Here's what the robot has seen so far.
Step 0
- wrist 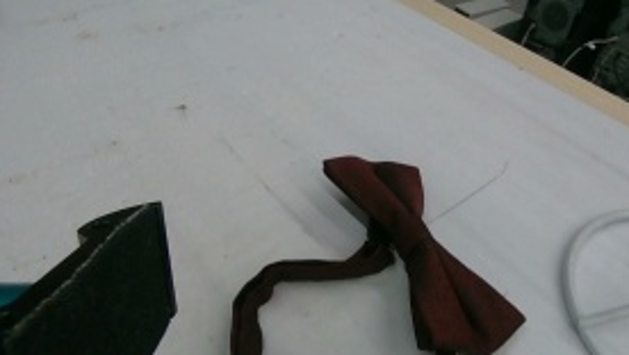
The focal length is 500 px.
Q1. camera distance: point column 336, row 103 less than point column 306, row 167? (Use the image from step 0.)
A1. no

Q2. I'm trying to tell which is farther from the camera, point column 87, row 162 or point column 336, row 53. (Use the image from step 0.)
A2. point column 336, row 53

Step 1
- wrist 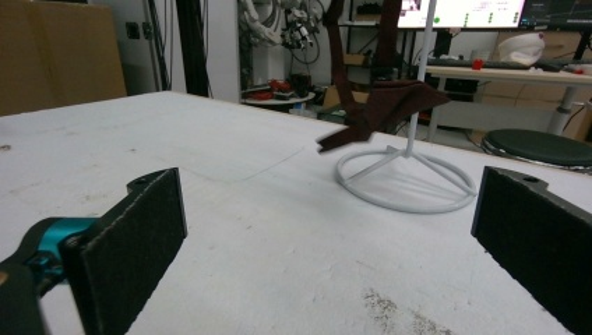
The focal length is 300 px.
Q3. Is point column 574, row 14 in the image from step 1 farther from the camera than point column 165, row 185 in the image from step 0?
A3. yes

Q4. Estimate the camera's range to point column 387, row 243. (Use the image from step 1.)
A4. 218 mm

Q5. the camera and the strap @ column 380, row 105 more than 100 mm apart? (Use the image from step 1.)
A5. yes

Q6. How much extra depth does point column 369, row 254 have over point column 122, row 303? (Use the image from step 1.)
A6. 146 mm

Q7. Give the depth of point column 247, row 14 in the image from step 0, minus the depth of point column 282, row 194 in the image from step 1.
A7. 157 mm

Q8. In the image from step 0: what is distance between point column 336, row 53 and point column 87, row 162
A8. 199 mm

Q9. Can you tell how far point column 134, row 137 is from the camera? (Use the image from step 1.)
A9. 409 mm

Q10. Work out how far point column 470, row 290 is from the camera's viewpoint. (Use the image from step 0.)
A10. 211 mm

